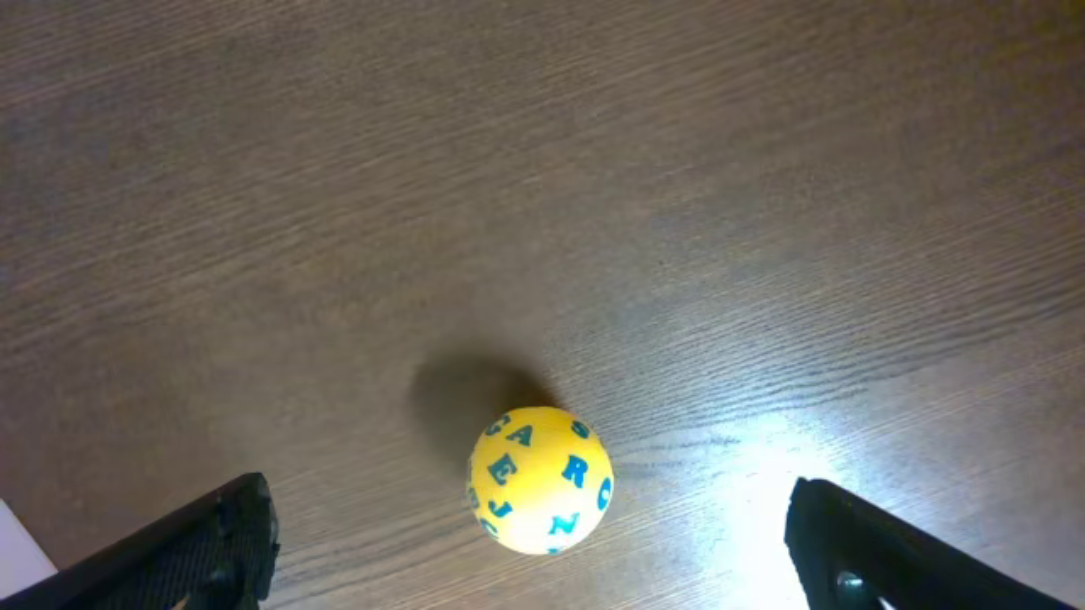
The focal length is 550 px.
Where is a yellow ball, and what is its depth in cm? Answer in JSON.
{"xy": [539, 475], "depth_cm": 22.7}
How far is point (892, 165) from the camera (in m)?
0.28
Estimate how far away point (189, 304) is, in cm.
26.0
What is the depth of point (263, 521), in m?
0.09
